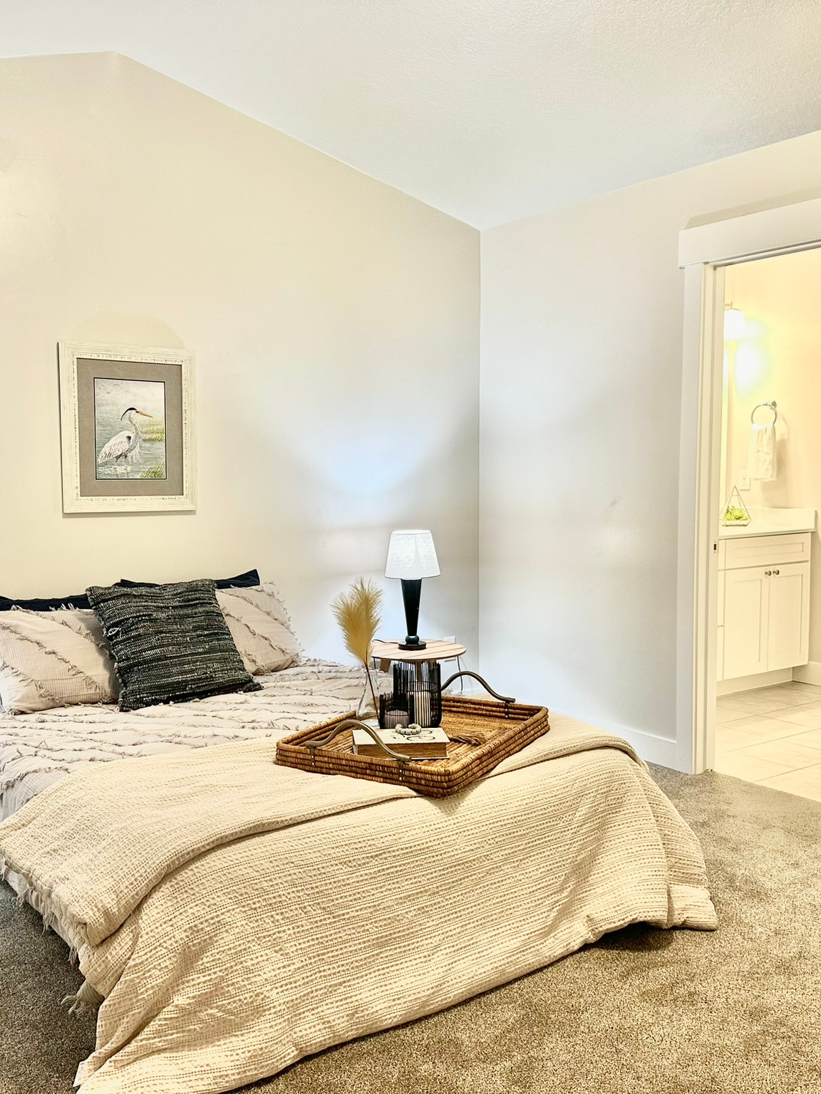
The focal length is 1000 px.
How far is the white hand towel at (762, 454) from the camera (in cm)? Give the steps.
Edge pixels: (762, 423), (762, 480)
True span ≈ 32.9 cm
Apparent span = 480 - 423 = 57 px
Depth = focal length · true span / apparent span = 1000 · 32.9 / 57 = 577.2 cm
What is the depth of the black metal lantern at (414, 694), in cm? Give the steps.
Edge pixels: (406, 661), (406, 725)
True span ≈ 17.0 cm
Apparent span = 725 - 661 = 64 px
Depth = focal length · true span / apparent span = 1000 · 17.0 / 64 = 265.6 cm
